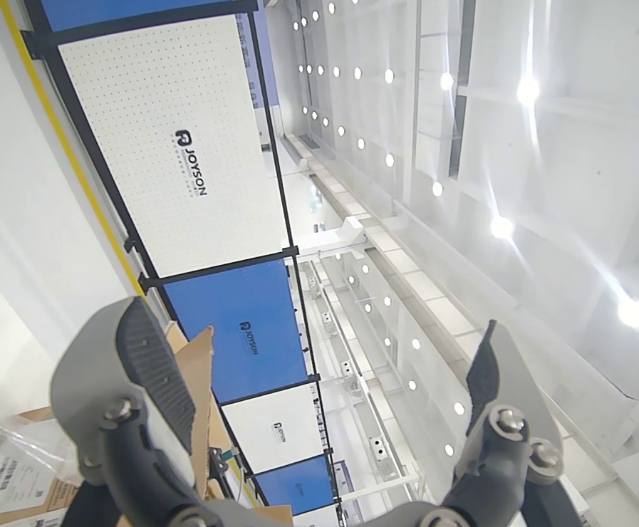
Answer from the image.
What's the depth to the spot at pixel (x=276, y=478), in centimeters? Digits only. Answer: 402.2
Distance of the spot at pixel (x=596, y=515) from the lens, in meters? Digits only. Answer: 4.102
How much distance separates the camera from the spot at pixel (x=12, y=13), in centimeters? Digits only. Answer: 165.4
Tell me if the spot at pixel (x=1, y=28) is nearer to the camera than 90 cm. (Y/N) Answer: N
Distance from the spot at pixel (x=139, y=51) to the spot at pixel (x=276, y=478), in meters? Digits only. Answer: 4.452
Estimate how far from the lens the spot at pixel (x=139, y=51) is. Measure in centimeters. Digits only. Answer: 193.9
